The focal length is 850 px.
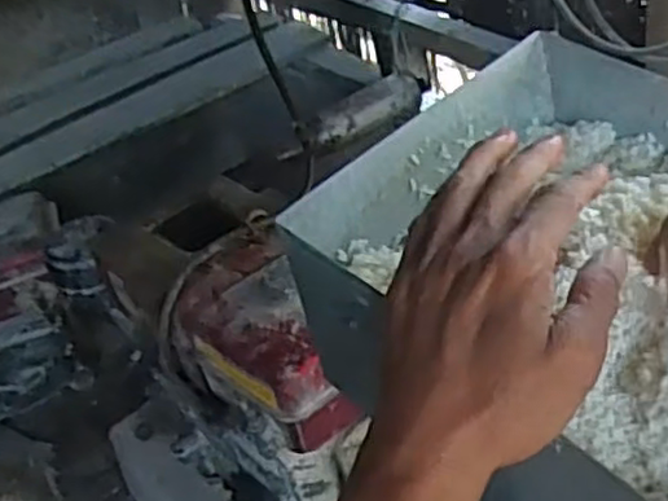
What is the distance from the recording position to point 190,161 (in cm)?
206.5

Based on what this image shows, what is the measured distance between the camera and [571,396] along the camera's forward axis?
305 millimetres

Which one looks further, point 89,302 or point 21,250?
point 21,250

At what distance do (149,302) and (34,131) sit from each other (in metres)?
0.691

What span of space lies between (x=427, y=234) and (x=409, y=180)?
11.1 cm

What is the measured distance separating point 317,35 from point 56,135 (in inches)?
21.99

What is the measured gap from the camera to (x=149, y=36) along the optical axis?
2.010 metres

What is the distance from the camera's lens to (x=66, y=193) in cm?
183.6

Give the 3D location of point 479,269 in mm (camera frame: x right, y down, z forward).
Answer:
(57, 7, 324)

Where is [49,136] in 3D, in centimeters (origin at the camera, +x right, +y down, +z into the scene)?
(-51.5, -20.8, 170.5)

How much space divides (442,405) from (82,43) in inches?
71.62

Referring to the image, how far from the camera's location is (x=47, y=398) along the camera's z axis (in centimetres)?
183.5

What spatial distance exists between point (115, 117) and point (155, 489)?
0.716 m

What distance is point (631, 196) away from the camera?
418 mm

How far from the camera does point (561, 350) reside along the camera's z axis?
0.301m

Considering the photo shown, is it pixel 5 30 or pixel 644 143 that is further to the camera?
pixel 5 30

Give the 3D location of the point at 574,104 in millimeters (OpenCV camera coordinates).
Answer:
(147, -90, 509)

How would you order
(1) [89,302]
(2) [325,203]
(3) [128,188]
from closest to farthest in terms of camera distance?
1. (2) [325,203]
2. (1) [89,302]
3. (3) [128,188]

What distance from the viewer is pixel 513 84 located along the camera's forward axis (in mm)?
503

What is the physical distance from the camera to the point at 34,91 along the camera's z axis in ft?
6.286

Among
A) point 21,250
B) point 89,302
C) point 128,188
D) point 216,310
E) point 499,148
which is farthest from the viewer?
point 128,188

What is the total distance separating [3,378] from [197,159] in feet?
2.118

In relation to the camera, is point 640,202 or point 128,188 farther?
point 128,188
